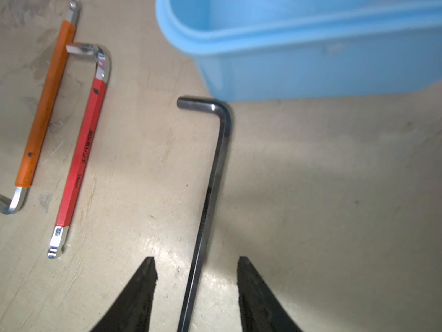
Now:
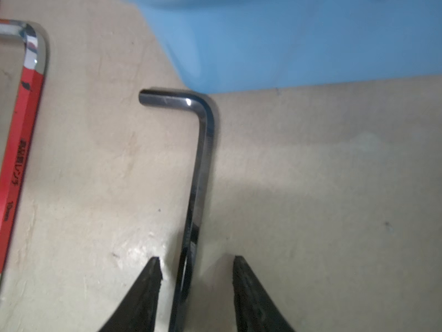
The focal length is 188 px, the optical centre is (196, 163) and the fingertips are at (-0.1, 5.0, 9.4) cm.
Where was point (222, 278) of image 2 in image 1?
[231, 237]
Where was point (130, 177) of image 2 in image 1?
[166, 160]
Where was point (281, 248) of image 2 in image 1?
[276, 216]
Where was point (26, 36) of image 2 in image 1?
[98, 57]
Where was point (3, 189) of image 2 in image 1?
[75, 164]
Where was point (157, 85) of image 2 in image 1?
[190, 93]
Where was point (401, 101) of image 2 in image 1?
[370, 114]
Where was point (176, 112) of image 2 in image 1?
[203, 114]
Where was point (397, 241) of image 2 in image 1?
[364, 215]
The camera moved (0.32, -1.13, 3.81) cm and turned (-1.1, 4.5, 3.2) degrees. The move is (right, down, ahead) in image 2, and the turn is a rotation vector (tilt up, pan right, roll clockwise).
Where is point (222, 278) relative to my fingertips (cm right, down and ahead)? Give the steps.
In image 1: (231, 237)
Lens distortion: small
Without the rotation = (231, 237) rotated by (1.1, -4.5, -3.2) degrees = (220, 230)
Shift in y = 230 - 278 = -48 px
Pixels from centre = 230 - 163 = 67 px
Depth = (focal length × move down - pixels from centre × move ahead) / shift = (188 × (-1.13) - 67 × 3.81) / (-48) = (-212.44 - 255.27) / (-48) = -467.71 / (-48) = 9.7 cm
Right of the camera ≈ 1.4 cm
Down from the camera ≈ 5.6 cm
From the fingertips = (right, down, depth) - fingertips = (1.4, 5.6, 9.7) - (-0.1, 5.0, 9.4) = (1.5, 0.6, 0.3) cm
If I closed now, would that point be between the fingertips? yes
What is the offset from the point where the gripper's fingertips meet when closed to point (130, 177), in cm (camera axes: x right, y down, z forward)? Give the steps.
In image 1: (166, 160)
Lens distortion: small
Without the rotation = (166, 160) rotated by (1.1, -4.5, -3.2) degrees = (150, 158)
Shift in x = 150 - 130 = 20 px
Pixels from centre = 150 - 196 = -46 px
Depth = (focal length × move right - pixels from centre × move ahead) / shift = (188 × 0.32 - (-46) × 3.81) / 20 = (60.16 - (-175.26)) / 20 = 235.42 / 20 = 11.8 cm
Right of the camera = (x - centre x) × depth / focal length = (130 - 196) × 11.8 / 188 = -4.1 cm
Down from the camera = (y - centre y) × depth / focal length = (177 - 163) × 11.8 / 188 = 0.9 cm
From the fingertips = (right, down, depth) - fingertips = (-4.1, 0.9, 11.8) - (-0.1, 5.0, 9.4) = (-4.0, -4.1, 2.4) cm
If I closed now, would that point be between the fingertips? no
